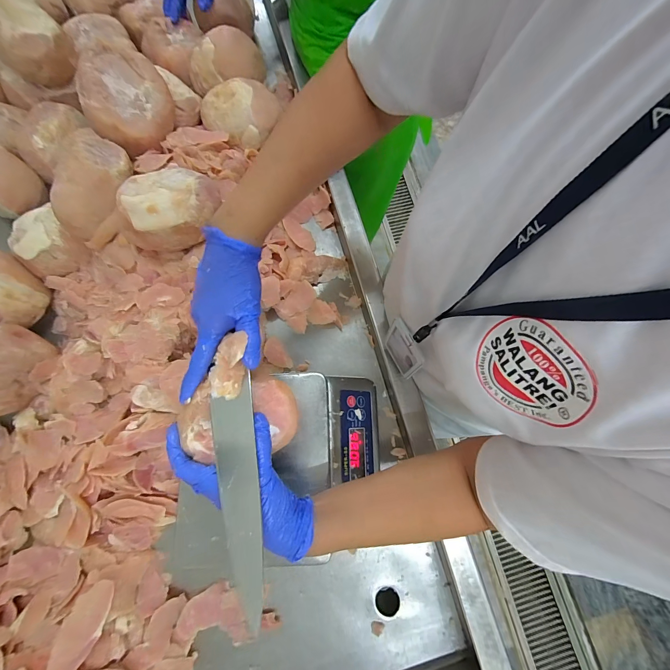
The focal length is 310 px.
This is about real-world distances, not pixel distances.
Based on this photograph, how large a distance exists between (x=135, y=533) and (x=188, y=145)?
64.0 cm

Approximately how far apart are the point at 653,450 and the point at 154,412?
21.49 inches

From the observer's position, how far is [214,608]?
0.440 metres

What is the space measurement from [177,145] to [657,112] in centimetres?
63.1

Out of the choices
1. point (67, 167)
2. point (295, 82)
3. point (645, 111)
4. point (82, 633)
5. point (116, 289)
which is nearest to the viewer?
point (645, 111)

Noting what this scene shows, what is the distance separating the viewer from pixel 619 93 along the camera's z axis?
0.144 m

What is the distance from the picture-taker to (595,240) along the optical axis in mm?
160

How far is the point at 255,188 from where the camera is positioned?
0.295 meters

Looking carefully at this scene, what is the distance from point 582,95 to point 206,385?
1.126 feet

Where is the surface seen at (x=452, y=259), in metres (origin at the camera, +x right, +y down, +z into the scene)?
(0.095, -0.061, 0.255)

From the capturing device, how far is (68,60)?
582 millimetres

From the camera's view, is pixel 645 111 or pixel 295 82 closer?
pixel 645 111

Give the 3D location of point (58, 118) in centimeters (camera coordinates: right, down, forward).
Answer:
(-50.6, -39.6, 57.3)

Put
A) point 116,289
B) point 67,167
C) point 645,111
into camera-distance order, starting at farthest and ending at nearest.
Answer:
point 116,289
point 67,167
point 645,111

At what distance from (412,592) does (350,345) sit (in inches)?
14.53

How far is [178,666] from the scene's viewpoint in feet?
1.367

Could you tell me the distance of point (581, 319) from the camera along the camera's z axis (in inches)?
6.83

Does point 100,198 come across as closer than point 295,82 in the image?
Yes

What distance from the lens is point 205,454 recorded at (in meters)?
0.319

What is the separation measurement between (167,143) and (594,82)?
0.623 metres

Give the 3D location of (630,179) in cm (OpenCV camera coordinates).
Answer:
(13.5, -7.1, 14.3)

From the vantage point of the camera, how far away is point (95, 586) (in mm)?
416

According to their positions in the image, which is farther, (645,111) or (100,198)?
(100,198)
